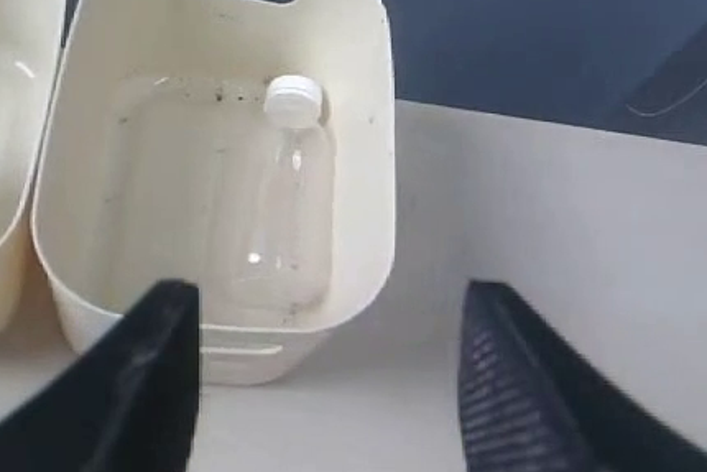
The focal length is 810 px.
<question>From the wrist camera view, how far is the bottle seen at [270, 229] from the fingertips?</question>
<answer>437 mm.</answer>
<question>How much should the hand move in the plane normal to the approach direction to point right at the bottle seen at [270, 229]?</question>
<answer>Left 42 mm, then down 190 mm.</answer>
